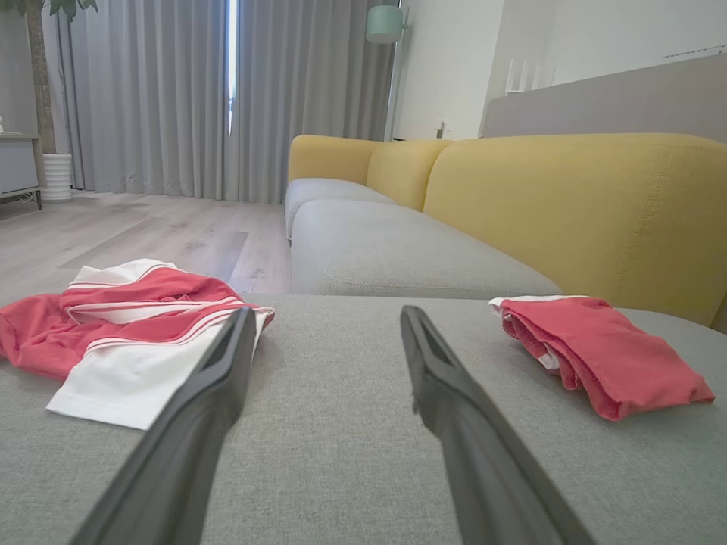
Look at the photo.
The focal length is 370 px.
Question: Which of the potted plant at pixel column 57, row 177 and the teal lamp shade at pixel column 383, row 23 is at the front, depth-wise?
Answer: The potted plant

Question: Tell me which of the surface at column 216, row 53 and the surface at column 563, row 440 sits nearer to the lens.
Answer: The surface at column 563, row 440

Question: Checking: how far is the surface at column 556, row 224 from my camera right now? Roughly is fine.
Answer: 1.0 m

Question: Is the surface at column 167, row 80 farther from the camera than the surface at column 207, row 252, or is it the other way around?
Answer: The surface at column 167, row 80

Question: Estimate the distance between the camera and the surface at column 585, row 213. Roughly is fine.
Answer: 0.9 m

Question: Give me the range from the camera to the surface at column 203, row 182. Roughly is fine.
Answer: 3.5 m

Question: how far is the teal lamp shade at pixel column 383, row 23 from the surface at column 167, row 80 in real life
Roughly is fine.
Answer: 1.9 m

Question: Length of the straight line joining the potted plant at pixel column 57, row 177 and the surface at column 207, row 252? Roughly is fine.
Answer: 1.7 m

